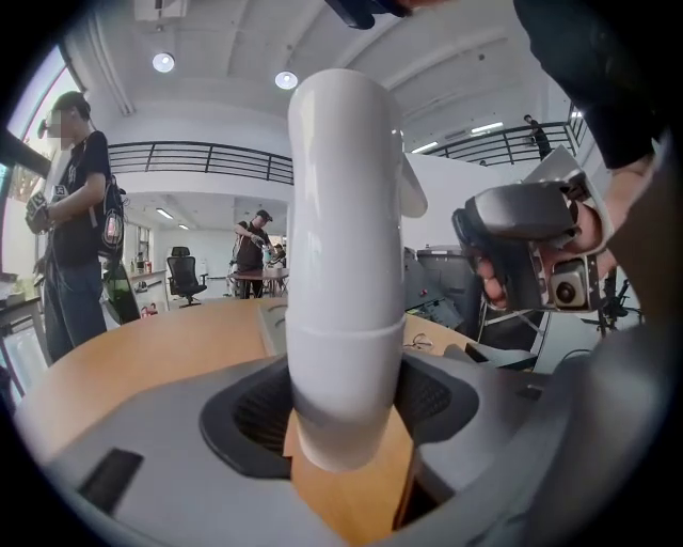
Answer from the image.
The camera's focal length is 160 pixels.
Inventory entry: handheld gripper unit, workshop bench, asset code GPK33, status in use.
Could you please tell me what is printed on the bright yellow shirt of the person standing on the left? The person on the left is wearing a dark shirt, not a bright yellow one.
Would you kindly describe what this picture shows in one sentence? A fisheye view from a gripper shows a smooth white object held upright over a table in a bright, high-ceilinged room, with several people working around it.
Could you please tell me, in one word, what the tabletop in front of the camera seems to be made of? Wood
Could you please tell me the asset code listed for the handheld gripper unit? The asset code listed is GPK33.
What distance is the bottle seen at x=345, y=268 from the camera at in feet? approximately 0.4 feet
